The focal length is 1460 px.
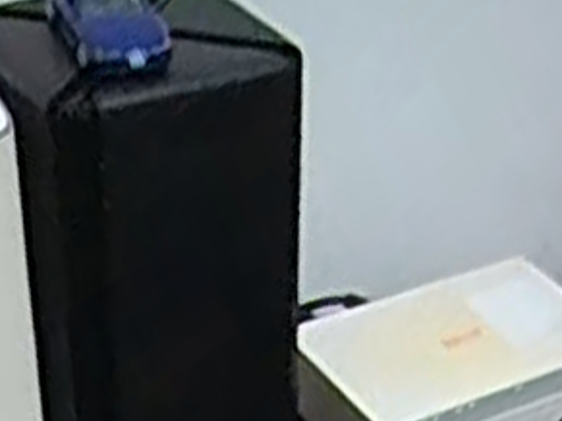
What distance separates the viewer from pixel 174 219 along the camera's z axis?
0.52 m

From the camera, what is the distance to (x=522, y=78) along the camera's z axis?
904mm

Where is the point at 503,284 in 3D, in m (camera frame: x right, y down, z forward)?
(0.109, 0.036, 0.712)

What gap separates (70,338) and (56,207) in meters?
0.05

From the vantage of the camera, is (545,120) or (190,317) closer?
(190,317)

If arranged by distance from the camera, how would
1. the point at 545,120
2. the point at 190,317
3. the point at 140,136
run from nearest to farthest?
1. the point at 140,136
2. the point at 190,317
3. the point at 545,120

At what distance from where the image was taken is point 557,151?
2.946 feet

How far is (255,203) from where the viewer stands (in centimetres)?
53.8

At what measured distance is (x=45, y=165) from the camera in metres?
0.49

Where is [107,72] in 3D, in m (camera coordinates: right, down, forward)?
(-0.056, -0.044, 0.482)

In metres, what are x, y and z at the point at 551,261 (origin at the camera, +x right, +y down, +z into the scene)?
(0.172, 0.032, 0.916)

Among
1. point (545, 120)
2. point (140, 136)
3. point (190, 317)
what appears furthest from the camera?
point (545, 120)

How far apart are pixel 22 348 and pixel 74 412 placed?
0.04 m

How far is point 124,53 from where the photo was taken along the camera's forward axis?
1.576 ft

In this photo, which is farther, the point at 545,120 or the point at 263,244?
the point at 545,120

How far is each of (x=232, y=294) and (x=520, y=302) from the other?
8.02 inches

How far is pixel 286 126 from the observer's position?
0.53m

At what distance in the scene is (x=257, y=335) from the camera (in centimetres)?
56.3

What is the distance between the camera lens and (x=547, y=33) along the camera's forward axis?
88.8 cm

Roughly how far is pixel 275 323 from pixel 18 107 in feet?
0.45

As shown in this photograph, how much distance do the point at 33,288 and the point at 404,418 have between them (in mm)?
187

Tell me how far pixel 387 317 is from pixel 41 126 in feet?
0.82
